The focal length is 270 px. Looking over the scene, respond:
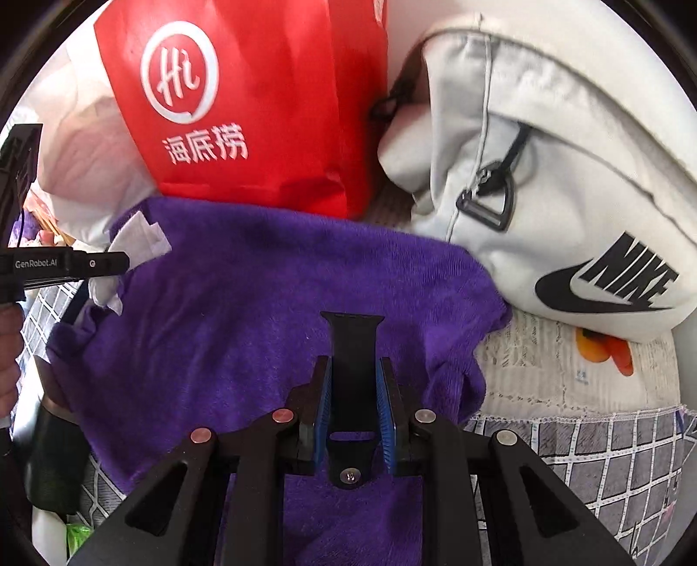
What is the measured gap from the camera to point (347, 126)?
140mm

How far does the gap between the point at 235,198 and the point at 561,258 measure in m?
0.235

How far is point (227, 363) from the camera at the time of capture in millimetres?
155

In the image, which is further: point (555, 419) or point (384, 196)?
point (384, 196)

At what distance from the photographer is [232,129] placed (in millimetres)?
139

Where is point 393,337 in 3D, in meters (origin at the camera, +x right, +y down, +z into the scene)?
(0.024, 0.025, 0.160)

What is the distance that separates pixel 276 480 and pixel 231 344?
0.127m

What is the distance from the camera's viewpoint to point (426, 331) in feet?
0.498

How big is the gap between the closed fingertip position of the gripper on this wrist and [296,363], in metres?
0.045

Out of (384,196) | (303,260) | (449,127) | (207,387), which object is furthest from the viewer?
(384,196)

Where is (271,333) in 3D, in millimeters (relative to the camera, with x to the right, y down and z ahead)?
(-53, 24, 166)

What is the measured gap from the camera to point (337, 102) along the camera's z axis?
11.9 cm

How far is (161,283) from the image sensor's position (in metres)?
0.194

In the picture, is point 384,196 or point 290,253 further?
point 384,196

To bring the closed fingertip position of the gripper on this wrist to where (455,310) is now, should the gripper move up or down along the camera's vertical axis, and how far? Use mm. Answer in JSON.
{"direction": "up", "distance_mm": 29}

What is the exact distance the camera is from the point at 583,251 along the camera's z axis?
4.29 inches

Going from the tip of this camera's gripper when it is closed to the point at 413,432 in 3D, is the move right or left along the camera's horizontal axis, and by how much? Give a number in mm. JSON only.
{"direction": "right", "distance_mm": 17}

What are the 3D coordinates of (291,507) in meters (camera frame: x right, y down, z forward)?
(-0.034, 0.114, 0.109)

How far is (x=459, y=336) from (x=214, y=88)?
0.677 ft

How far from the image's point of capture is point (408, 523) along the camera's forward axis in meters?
0.101

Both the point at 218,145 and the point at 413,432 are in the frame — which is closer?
the point at 413,432

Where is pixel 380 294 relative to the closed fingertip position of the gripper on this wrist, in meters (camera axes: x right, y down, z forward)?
(0.016, -0.038, 0.043)

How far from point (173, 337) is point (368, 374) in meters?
0.150

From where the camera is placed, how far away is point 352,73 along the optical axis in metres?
0.118

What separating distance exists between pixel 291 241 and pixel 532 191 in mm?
159

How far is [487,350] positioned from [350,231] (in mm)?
120

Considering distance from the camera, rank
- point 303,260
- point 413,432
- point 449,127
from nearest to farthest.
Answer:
point 413,432 < point 449,127 < point 303,260
